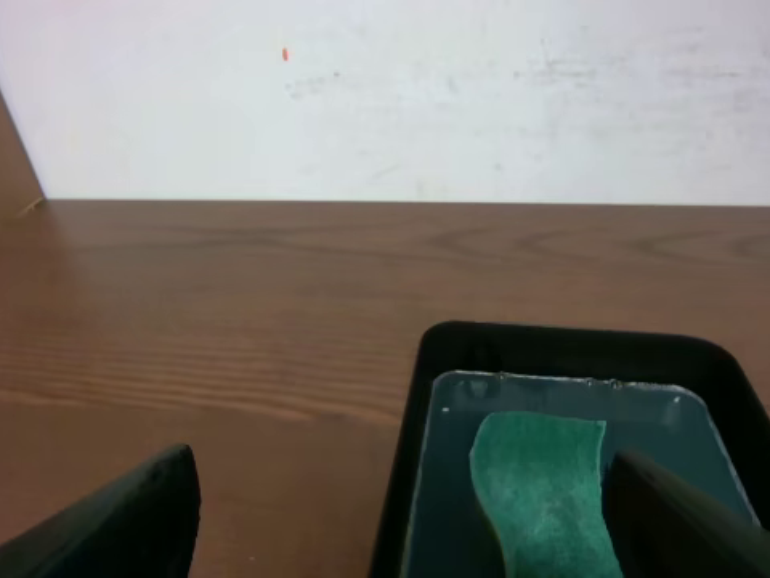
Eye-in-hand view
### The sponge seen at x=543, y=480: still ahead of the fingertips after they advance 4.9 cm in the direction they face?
Yes

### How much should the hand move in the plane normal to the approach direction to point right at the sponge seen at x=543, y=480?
6.8 cm to the right; 12.0 cm down

